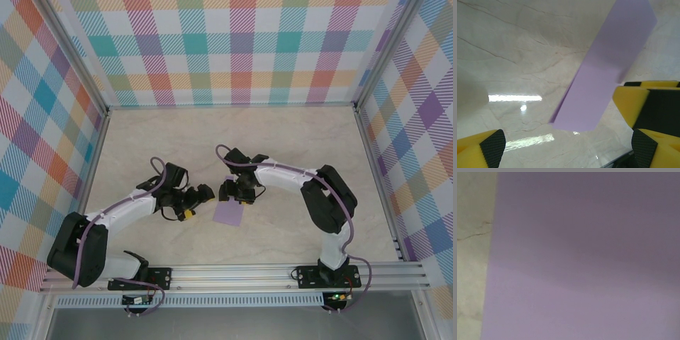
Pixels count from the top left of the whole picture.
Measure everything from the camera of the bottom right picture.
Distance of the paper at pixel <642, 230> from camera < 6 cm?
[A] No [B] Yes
[A] No
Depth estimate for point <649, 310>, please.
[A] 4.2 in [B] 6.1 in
[A] 4.2 in
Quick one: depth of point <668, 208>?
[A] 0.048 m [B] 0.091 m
[B] 0.091 m
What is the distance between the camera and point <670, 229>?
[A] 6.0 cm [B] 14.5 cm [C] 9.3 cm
[C] 9.3 cm
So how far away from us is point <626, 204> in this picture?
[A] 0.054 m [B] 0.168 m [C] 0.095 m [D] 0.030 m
[C] 0.095 m
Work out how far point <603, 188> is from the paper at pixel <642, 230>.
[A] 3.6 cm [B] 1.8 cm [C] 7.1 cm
[B] 1.8 cm
